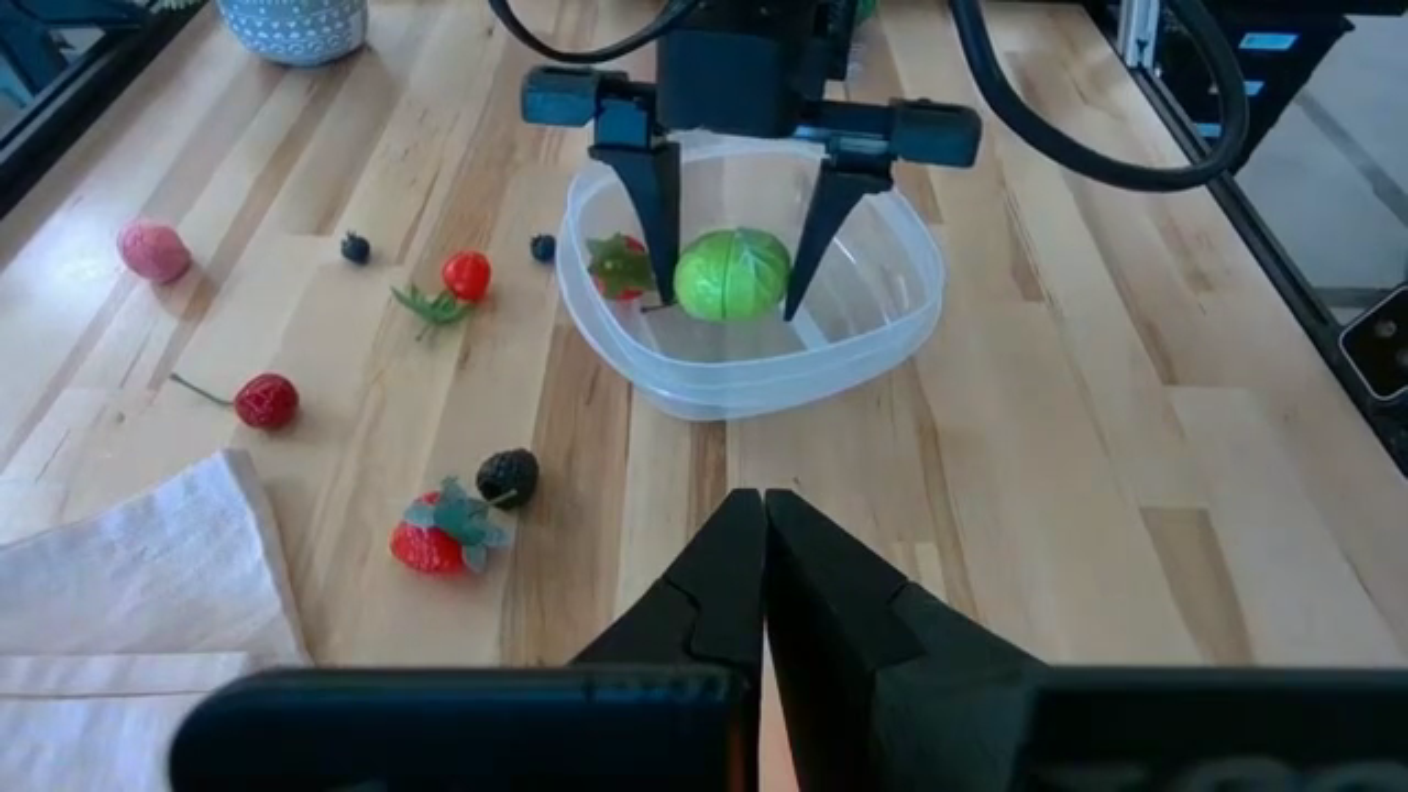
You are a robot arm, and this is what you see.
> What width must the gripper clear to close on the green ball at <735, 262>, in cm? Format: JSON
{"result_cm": 4.7}
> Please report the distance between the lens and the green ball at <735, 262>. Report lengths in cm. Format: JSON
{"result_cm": 29.5}
